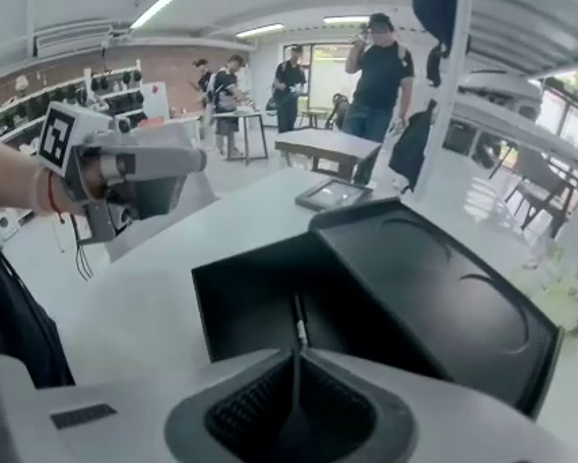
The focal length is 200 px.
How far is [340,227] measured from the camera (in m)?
0.21

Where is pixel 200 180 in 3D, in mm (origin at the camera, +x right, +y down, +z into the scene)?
(-365, -215, 800)

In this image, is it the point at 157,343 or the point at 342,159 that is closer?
the point at 157,343

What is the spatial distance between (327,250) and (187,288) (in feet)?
0.58

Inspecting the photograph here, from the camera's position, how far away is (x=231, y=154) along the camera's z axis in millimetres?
3218

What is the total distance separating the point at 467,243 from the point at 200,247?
0.50 metres

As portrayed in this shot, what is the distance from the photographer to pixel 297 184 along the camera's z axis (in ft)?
1.60

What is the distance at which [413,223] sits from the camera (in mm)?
222

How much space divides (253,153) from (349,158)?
2.52 metres

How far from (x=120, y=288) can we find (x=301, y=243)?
252 millimetres

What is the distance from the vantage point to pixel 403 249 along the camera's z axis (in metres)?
0.18

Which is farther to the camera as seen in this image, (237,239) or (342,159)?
(342,159)

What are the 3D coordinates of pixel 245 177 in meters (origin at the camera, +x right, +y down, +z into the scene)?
(-0.574, -0.708, 2.599)

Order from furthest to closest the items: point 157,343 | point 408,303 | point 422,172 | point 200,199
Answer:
point 200,199, point 422,172, point 157,343, point 408,303

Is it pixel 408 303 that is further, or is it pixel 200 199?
pixel 200 199

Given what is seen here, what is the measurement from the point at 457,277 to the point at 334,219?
137mm

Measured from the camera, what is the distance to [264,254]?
0.20 meters

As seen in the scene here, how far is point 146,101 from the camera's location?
3.17 metres

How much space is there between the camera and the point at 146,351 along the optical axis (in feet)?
0.54

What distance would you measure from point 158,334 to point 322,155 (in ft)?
4.44

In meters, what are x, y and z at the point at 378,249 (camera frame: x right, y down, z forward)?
(0.087, 0.016, 0.185)

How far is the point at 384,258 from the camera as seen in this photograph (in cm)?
17.5

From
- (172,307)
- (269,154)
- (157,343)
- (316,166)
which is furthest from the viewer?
(269,154)
